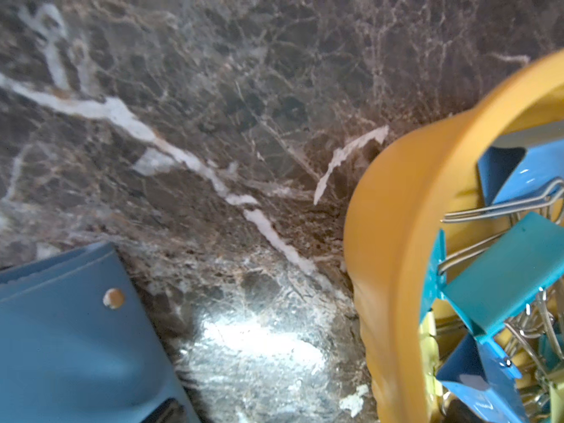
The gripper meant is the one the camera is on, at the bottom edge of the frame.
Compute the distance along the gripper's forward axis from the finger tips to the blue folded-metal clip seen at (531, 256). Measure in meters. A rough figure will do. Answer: about 0.04 meters
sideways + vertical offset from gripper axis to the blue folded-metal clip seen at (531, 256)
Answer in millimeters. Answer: 89 millimeters to the right, 33 millimeters up
